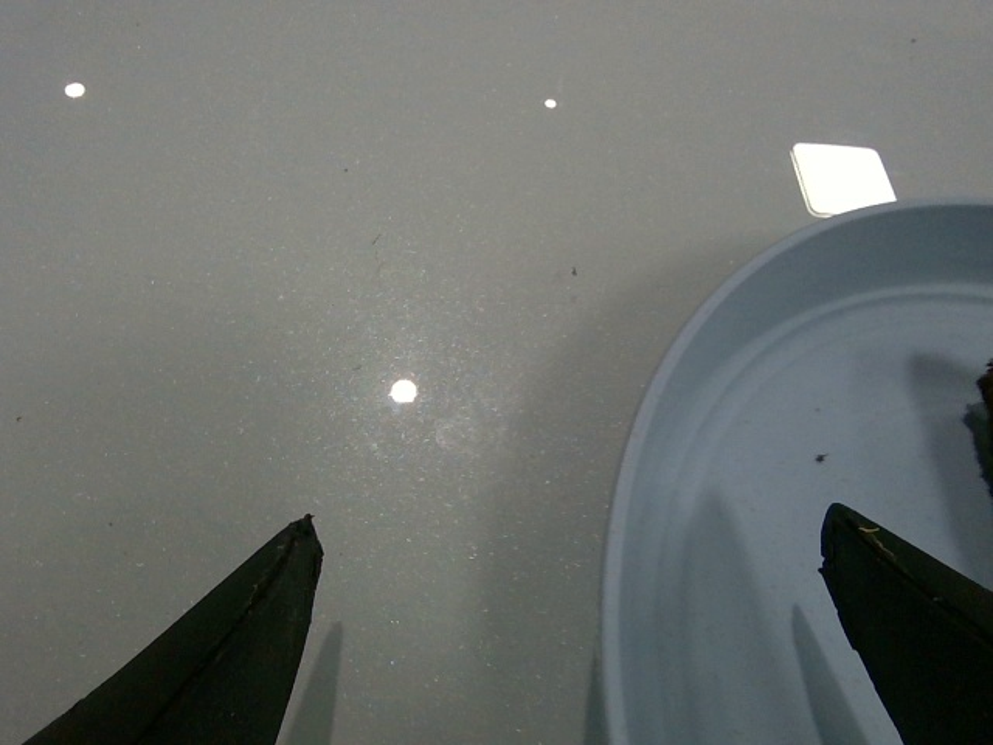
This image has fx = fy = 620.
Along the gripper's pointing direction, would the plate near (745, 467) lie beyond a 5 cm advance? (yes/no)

No.

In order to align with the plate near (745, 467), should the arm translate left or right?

Easy: right.

